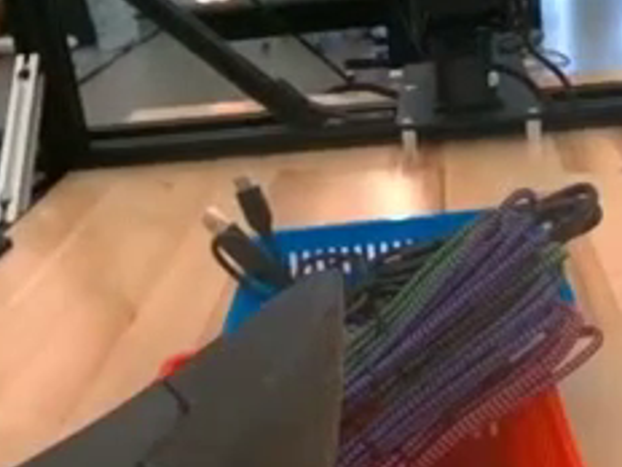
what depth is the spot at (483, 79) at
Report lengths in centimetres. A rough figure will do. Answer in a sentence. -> From the lens, the spot at (483, 79) is about 73 centimetres away.
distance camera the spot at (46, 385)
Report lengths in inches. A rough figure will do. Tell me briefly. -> The spot at (46, 385) sits 19 inches from the camera.
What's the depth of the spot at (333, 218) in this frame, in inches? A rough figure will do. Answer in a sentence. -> The camera is separated from the spot at (333, 218) by 25 inches.
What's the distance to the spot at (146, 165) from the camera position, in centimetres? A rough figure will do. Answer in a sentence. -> Looking through the camera, the spot at (146, 165) is about 79 centimetres away.
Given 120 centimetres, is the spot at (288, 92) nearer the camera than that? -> Yes
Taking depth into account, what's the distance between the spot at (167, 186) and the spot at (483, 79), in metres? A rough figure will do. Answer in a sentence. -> In the real scene, the spot at (167, 186) and the spot at (483, 79) are separated by 0.28 metres, point to point.
